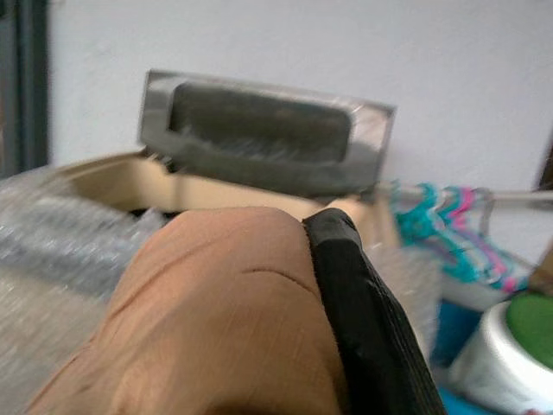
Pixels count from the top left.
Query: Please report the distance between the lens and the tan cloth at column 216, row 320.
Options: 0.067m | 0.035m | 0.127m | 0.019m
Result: 0.067m
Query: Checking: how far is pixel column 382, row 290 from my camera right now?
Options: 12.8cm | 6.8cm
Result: 6.8cm
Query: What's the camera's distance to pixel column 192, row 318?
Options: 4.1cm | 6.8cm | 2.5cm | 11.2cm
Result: 6.8cm
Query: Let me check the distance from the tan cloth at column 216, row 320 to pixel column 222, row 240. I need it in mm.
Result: 16mm
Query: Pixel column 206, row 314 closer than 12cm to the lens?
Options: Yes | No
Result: Yes
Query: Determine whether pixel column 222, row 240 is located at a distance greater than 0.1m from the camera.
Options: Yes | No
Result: No
